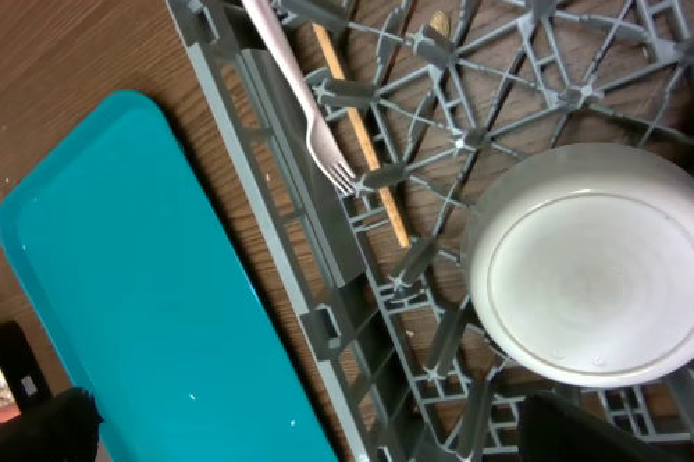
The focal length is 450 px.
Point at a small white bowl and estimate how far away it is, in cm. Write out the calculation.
Pixel: (597, 262)
Opposite edges: (562, 147), (636, 384)
Apparent size = √((636 − 562)² + (384 − 147)²) = 248 px
True size ≈ 10.9 cm
Depth = focal length × true size ÷ apparent size = 450 × 10.9 ÷ 248 = 19.8 cm
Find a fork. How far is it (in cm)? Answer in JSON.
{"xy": [326, 152], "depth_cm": 30.4}
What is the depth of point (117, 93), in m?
0.38
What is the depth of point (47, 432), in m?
0.08
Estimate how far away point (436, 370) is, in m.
0.23
